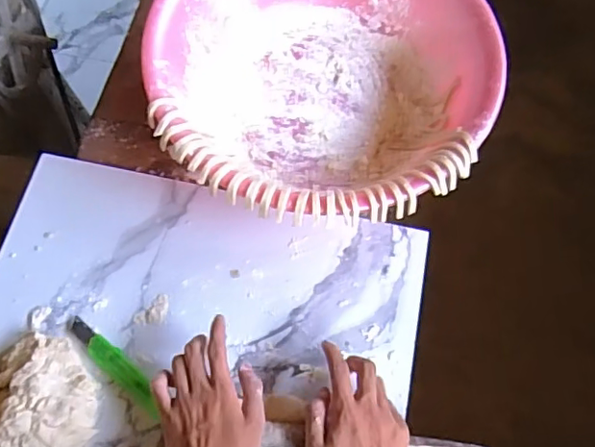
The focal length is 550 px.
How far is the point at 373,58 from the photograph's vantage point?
2.594ft

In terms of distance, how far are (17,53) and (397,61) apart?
2.208 feet

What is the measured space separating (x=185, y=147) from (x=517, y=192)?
5.974 feet

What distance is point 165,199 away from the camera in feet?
2.25

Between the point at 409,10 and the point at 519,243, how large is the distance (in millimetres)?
1560

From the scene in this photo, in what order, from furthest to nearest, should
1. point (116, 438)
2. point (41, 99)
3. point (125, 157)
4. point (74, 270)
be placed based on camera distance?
point (41, 99) → point (125, 157) → point (74, 270) → point (116, 438)

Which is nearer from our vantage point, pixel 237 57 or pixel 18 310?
pixel 18 310

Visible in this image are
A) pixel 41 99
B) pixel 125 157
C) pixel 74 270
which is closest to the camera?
pixel 74 270

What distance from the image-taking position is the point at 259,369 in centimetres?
60.7

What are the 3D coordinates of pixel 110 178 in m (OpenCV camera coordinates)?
(-0.238, -0.057, 0.697)

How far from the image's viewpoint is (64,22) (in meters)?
1.88

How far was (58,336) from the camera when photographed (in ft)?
1.98

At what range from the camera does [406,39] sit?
783mm

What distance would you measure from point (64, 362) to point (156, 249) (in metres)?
0.16

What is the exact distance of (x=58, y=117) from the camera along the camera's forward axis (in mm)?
1187

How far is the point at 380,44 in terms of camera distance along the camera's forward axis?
80.2 centimetres

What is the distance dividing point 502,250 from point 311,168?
1613 mm

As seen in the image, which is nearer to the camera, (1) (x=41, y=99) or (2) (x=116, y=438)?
(2) (x=116, y=438)

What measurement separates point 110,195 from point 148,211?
0.180 feet

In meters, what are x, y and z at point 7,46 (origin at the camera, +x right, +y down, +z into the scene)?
(-0.497, -0.302, 0.944)

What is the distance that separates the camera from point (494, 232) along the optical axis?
7.014ft

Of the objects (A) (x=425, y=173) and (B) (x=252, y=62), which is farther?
(B) (x=252, y=62)

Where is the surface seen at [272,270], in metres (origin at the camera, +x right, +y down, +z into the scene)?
(-0.030, 0.056, 0.654)
